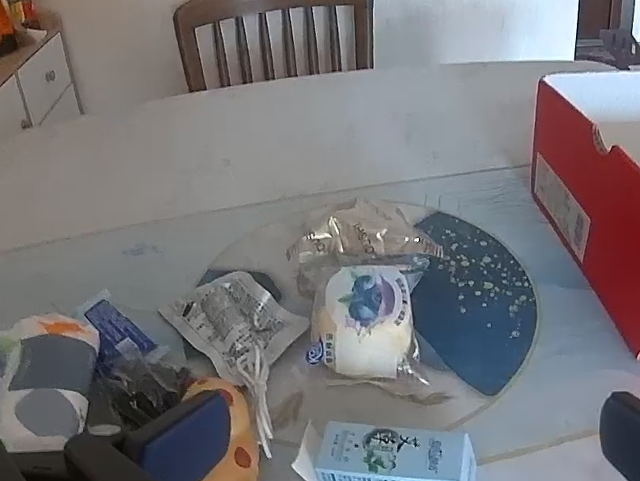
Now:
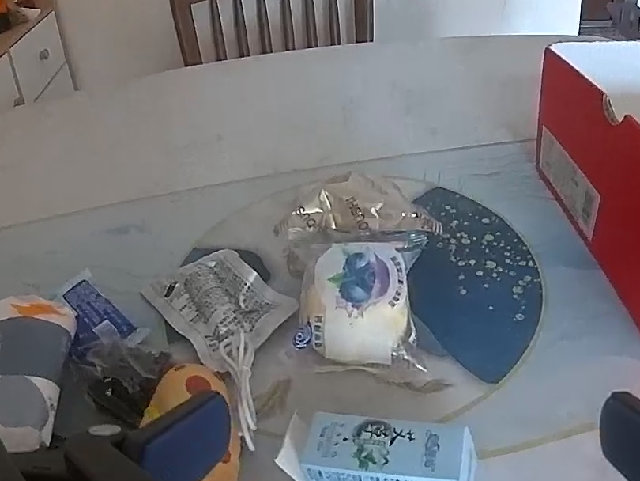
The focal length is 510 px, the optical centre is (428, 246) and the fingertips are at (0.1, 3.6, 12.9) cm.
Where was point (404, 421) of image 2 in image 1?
[409, 429]
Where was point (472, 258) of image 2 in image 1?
[470, 279]
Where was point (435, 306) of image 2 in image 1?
[437, 324]
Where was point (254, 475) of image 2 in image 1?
[271, 480]
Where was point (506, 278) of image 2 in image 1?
[502, 297]
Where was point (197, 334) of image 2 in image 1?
[215, 350]
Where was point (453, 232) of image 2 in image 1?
[453, 255]
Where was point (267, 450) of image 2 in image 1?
[283, 457]
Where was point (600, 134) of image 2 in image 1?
[589, 162]
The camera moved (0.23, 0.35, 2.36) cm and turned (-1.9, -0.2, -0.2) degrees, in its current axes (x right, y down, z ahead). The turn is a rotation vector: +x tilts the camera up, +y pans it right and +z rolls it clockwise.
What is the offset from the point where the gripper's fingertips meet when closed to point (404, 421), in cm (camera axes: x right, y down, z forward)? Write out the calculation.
Match in image 1: (409, 429)
Lens distortion: too large to triangulate
Depth ≈ 22.8 cm
Right of the camera ≈ -1.1 cm
Down from the camera ≈ 8.1 cm
From the fingertips = (right, down, depth) − fingertips = (-1.1, 8.1, 22.8) − (0.1, 3.6, 12.9) = (-1.2, 4.5, 9.9) cm
If I closed now, would that point be between the fingertips? no
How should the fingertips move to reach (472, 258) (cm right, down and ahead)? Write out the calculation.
Match in image 1: (470, 279)
Lens distortion: small
Without the rotation = (470, 279) rotated by (1.9, 0.2, 0.2) degrees = (472, 262)
Disparity in y = 262 − 258 = 4 px, too small to triangulate
Depth ≈ 34.1 cm
Right of the camera = (x − centre x) × depth ÷ focal length = (472 − 428) × 34.1 ÷ 510 = 2.9 cm
Down from the camera = (y − centre y) × depth ÷ focal length = (258 − 246) × 34.1 ÷ 510 = 0.8 cm
From the fingertips = (right, down, depth) − fingertips = (2.9, 0.8, 34.1) − (0.1, 3.6, 12.9) = (2.8, -2.8, 21.2) cm
If I closed now, would that point be between the fingertips? no
